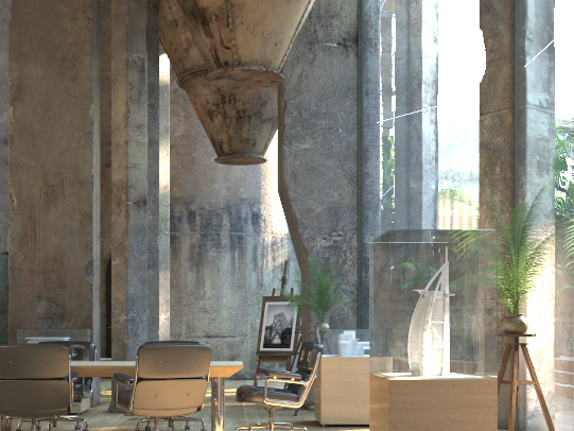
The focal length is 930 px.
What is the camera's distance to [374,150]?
26226mm

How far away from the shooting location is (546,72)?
2523 cm

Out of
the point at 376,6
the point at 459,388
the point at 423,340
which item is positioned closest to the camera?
the point at 459,388

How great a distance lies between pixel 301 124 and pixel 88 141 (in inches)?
109

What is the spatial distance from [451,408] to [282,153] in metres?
7.01

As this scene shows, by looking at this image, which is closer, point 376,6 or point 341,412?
point 341,412

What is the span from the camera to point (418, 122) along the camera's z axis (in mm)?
27469

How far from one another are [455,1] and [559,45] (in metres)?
3.11

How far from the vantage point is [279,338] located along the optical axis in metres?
14.4

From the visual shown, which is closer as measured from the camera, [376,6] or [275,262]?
[275,262]

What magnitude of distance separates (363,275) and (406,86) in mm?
24223

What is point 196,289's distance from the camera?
18.4 metres

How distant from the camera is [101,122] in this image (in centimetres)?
1968

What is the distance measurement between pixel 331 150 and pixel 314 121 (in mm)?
412

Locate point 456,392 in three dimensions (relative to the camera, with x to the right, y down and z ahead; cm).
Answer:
(93, 97, 509)

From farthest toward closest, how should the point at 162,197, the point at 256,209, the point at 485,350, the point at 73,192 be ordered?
1. the point at 485,350
2. the point at 256,209
3. the point at 162,197
4. the point at 73,192

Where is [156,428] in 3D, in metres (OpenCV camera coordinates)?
(-1.06, 1.73, 7.41)

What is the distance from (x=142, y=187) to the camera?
11.4 m

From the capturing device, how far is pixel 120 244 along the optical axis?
1119 cm

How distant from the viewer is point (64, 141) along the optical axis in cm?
1213

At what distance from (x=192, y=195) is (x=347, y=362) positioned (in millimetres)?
9678

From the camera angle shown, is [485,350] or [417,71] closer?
[417,71]

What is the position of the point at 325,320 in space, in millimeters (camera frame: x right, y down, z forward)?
(474, 1296, 11535)
